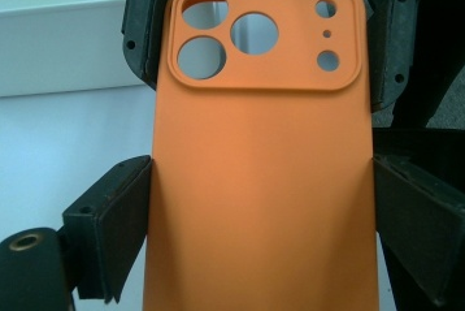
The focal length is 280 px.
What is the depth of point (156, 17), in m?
0.094
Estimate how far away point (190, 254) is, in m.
0.081
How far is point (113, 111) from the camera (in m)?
0.273
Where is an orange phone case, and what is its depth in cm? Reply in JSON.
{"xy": [260, 236], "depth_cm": 8.2}
